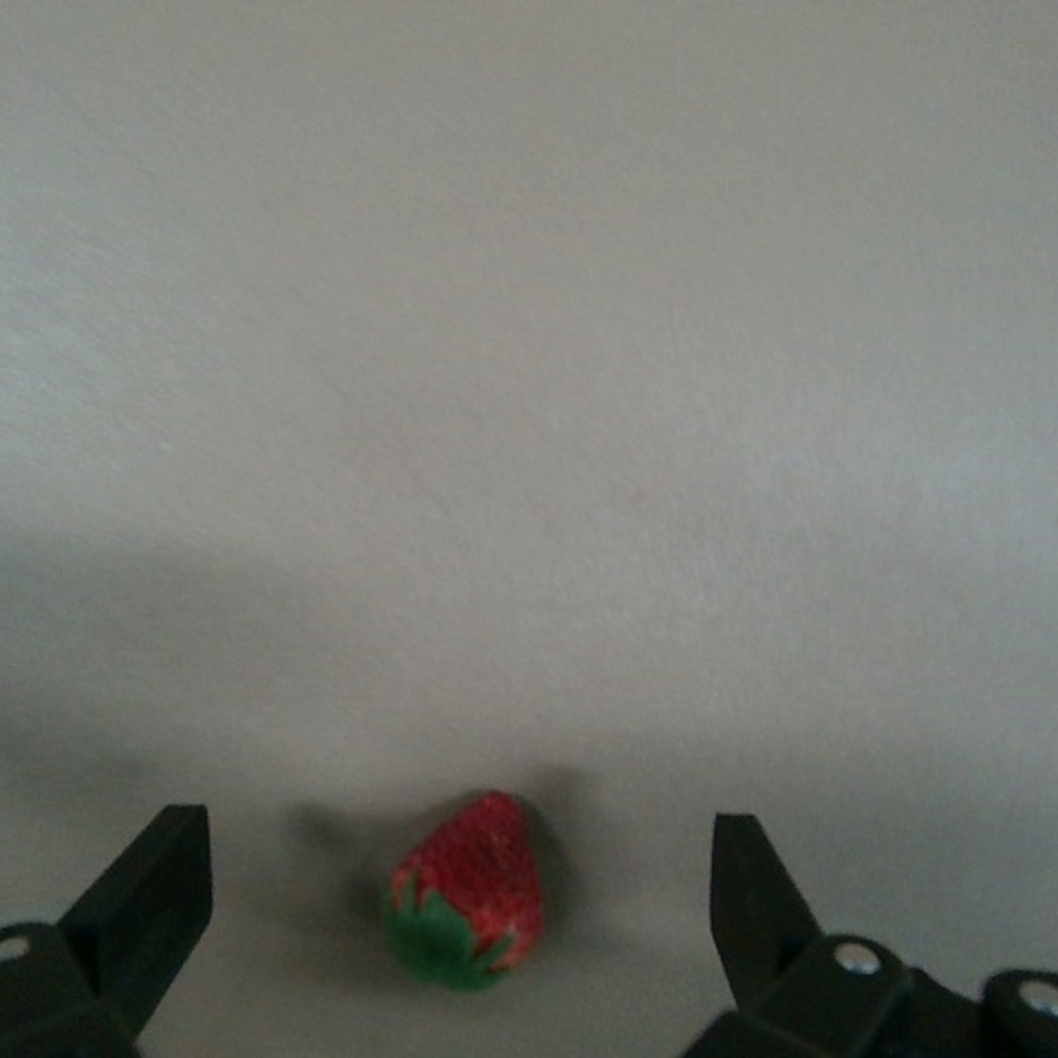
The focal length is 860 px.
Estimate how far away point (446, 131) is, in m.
0.19
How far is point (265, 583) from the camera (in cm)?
17.9
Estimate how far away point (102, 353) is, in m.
0.18
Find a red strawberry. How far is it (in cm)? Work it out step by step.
Position in the image: (461, 909)
Endpoints: (406, 961), (529, 848)
Size in pixels = √((529 − 406)² + (961 − 848)²) = 167 px
True size ≈ 3.2 cm
Depth = focal length × true size / size in pixels = 860 × 3.2 / 167 = 16.5 cm
